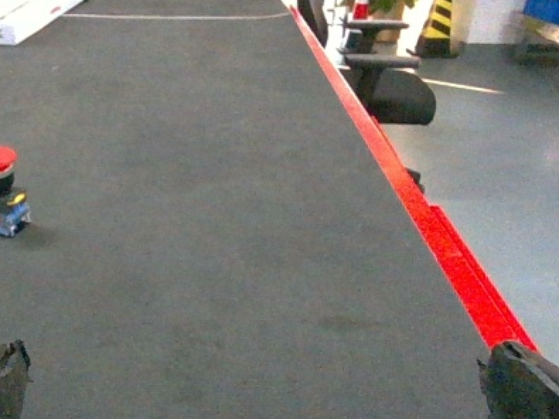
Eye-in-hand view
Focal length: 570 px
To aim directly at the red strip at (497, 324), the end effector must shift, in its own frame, down.
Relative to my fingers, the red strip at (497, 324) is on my right.
